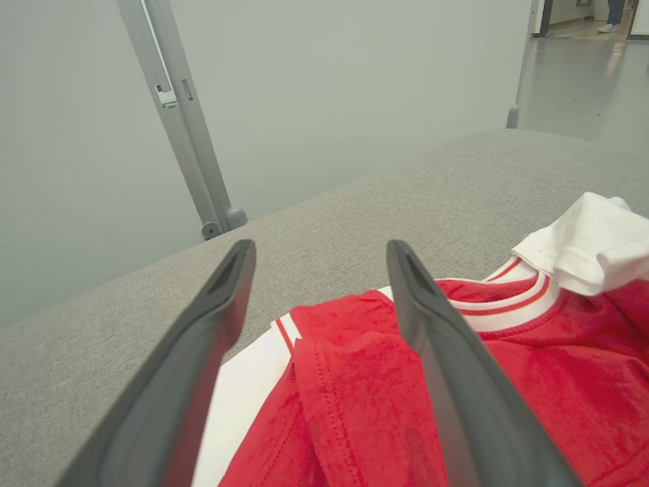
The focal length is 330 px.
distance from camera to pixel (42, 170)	0.479 meters
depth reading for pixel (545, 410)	0.178 meters
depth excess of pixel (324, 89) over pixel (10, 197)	0.214 meters
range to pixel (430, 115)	0.874 meters
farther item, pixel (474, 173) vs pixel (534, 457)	pixel (474, 173)
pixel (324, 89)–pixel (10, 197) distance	0.591 meters
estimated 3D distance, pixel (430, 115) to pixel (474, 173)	0.520 meters
